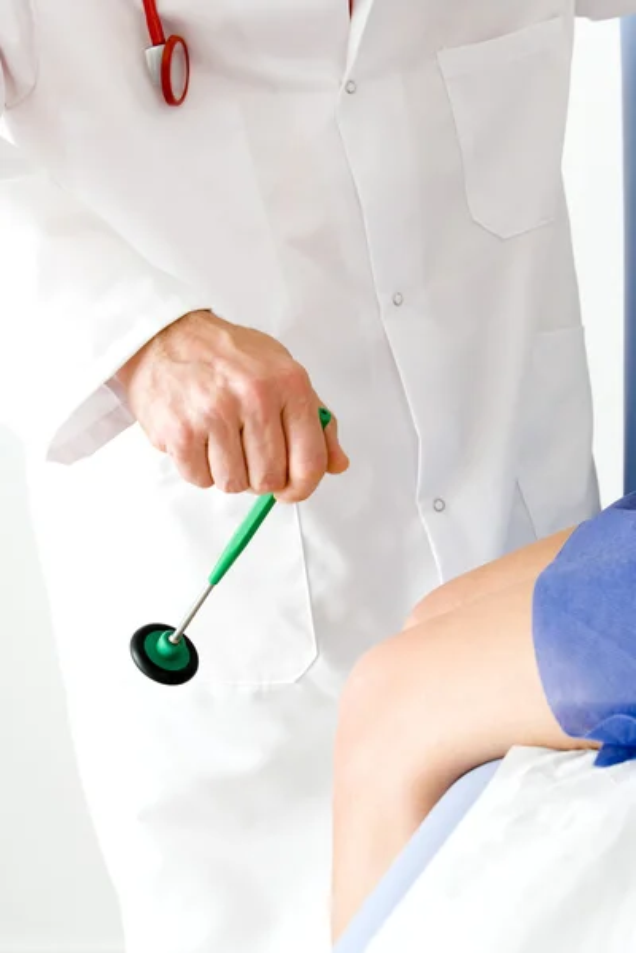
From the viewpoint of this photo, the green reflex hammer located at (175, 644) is 146 centimeters away.
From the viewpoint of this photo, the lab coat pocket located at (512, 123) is 166 centimeters away.
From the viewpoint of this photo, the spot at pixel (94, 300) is 145 centimeters away.
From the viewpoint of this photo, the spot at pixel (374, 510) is 166 centimeters away.
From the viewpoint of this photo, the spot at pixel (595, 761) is 128 centimeters away.
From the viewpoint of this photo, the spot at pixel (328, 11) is 154 centimeters away.
